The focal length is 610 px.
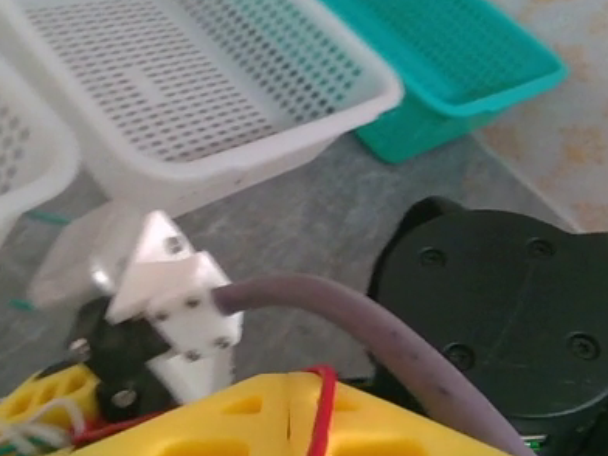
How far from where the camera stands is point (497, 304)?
0.478 feet

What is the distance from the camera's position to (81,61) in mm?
515

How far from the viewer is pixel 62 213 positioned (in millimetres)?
419

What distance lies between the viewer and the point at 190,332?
0.161 meters

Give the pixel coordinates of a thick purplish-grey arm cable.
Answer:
[413, 346]

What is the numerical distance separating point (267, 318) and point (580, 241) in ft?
0.975

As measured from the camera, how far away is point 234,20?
0.580 m

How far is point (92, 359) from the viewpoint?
0.525 feet

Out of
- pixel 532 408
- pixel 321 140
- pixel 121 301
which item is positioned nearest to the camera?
pixel 532 408

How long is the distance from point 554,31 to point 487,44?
0.237 feet

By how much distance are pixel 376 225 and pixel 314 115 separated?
0.373 feet

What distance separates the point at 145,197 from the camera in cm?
38.9

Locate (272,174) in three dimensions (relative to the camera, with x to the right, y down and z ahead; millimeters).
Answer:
(-26, -44, 496)

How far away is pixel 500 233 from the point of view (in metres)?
0.159

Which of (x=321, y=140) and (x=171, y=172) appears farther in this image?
(x=321, y=140)

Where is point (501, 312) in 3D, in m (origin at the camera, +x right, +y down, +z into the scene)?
(0.045, 0.019, 0.144)

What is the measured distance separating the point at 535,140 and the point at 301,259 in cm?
40.3

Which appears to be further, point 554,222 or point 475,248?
point 554,222
